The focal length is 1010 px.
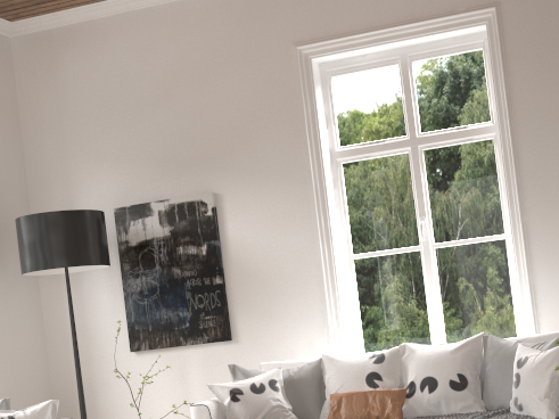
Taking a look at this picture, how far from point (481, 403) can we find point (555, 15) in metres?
2.21

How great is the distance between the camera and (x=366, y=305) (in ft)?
19.9

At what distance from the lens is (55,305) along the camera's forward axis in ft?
21.8

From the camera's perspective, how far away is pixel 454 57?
5959 mm

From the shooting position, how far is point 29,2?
6.44 meters

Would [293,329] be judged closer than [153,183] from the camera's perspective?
Yes

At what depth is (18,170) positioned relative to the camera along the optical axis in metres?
6.70

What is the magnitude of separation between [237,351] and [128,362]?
2.48 ft

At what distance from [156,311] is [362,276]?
1.30 meters

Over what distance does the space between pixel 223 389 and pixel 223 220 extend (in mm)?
1424

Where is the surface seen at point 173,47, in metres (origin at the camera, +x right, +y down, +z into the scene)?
(-0.64, -0.99, 6.42)

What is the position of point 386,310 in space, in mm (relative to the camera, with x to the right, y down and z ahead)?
(642, 605, 6022)

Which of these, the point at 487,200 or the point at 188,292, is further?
the point at 188,292

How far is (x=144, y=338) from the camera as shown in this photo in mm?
6343

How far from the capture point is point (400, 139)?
6.04 m

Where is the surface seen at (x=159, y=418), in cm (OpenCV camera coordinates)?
(-75, 131, 632)

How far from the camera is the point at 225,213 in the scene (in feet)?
20.4

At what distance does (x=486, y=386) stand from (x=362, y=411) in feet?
2.06

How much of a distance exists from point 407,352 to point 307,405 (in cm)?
59

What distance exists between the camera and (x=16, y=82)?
6830 mm
